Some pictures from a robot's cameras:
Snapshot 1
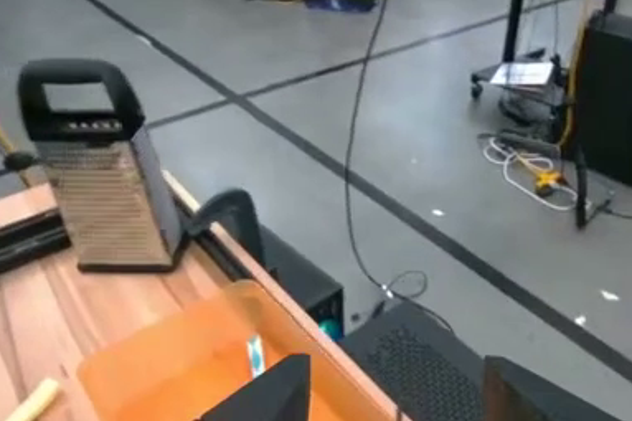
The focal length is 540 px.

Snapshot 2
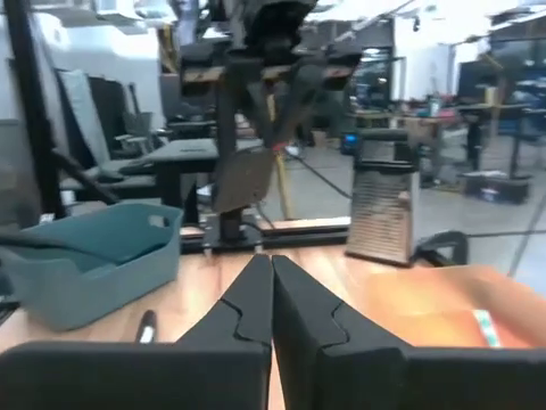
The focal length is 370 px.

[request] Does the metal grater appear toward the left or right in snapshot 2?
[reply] Right
